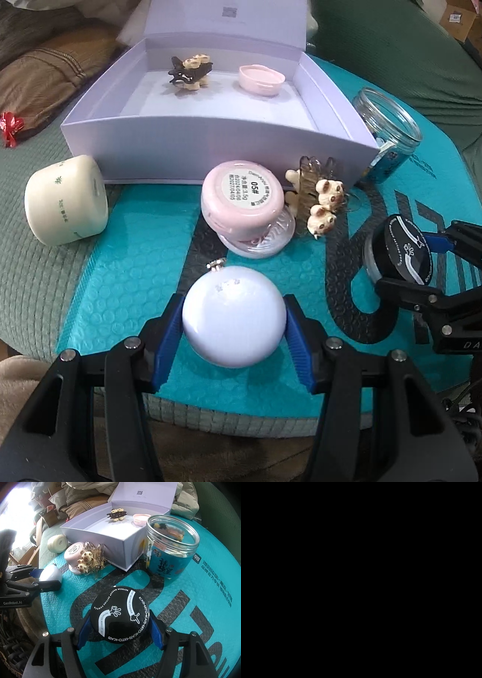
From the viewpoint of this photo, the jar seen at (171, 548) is 8.3 centimeters away.
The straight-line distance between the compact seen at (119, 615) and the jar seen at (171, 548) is 9.0 centimeters.
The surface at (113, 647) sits 10.3 centimeters from the camera.
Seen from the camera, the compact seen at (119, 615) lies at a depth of 9.2 centimeters.
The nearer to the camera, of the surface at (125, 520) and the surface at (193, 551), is the surface at (193, 551).
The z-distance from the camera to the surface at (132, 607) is 9.5 centimeters.
